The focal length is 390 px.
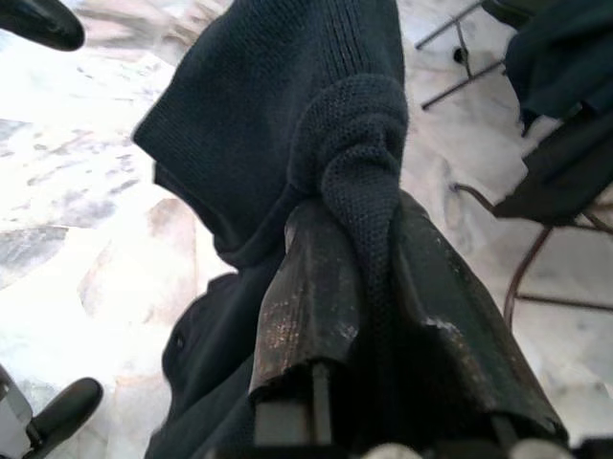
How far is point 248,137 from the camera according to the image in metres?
0.107

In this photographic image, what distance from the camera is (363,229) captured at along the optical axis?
64 mm

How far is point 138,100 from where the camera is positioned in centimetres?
108.4

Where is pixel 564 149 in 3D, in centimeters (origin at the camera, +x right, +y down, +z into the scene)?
(33.0, -9.8, 49.8)

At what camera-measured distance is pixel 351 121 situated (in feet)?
0.243

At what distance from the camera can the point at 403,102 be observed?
3.27 inches

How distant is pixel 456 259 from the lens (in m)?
0.062

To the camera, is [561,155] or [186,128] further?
[561,155]

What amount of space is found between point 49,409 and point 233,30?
75.5 centimetres

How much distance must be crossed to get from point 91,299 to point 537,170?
0.833 metres

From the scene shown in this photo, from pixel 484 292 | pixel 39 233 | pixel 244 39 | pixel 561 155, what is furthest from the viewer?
pixel 39 233

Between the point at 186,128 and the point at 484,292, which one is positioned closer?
the point at 484,292

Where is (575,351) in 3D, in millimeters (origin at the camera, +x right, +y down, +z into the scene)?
(668, 314, 971)

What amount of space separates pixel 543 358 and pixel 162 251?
940mm

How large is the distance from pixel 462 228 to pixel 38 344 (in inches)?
41.43

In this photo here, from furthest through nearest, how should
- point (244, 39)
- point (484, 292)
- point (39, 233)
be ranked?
1. point (39, 233)
2. point (244, 39)
3. point (484, 292)

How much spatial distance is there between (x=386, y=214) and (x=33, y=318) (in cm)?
90.4

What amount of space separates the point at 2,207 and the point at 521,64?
1050mm

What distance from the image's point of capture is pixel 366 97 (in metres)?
0.077

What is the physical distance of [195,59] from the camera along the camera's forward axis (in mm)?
110

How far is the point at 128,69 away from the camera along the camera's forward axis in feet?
3.729

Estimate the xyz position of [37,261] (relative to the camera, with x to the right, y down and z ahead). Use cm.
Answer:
(-56.7, 7.5, 81.3)
